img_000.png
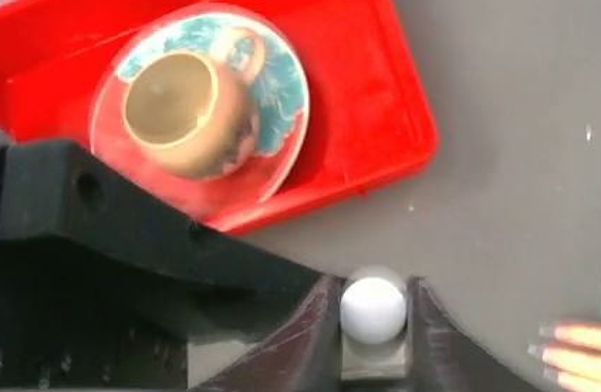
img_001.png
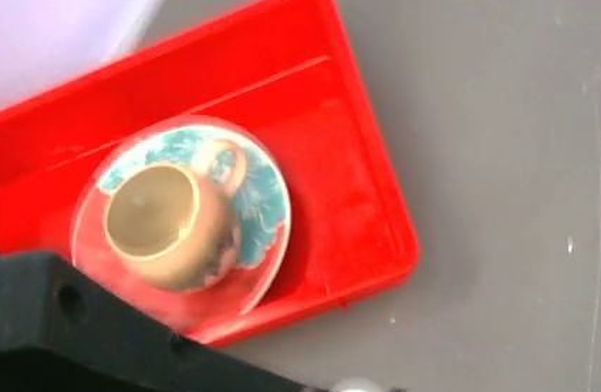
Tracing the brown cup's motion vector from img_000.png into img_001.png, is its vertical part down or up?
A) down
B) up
A) down
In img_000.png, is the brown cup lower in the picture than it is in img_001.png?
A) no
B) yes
A) no
